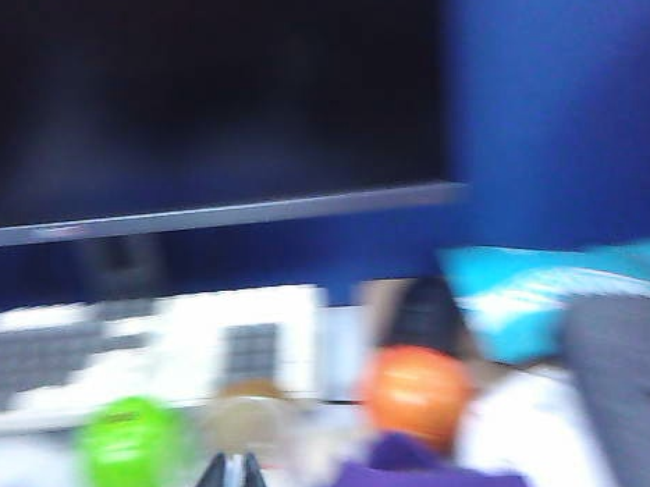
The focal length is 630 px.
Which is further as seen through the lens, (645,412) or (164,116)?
(164,116)

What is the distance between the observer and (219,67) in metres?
0.43

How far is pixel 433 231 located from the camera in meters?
0.61

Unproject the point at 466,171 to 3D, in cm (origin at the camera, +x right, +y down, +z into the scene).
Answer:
(12.8, -6.5, 57.8)

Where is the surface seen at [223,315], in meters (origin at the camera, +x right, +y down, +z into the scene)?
(-0.094, 0.066, 0.585)

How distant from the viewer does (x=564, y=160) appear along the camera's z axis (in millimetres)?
570

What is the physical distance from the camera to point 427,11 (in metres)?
0.42

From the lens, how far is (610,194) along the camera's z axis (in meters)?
0.58

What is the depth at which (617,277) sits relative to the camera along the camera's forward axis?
54.6cm

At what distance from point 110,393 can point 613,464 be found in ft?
1.21

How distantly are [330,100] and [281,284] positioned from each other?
0.840 feet

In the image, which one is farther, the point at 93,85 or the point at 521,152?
the point at 521,152

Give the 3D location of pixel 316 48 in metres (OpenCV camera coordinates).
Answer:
(-0.006, -0.133, 0.425)

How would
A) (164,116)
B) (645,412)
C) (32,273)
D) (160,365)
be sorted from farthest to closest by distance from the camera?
(32,273) > (160,365) > (164,116) > (645,412)

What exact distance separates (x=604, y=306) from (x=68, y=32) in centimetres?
41.4

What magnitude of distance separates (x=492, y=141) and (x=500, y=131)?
1.1cm

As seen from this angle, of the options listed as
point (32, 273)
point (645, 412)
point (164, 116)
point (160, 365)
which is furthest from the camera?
point (32, 273)

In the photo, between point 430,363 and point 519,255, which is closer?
point 430,363

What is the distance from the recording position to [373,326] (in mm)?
595

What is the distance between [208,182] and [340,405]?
21.6 cm

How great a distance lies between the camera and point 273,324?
22.23 inches

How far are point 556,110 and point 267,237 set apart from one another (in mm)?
284

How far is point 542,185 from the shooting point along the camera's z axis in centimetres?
58.3
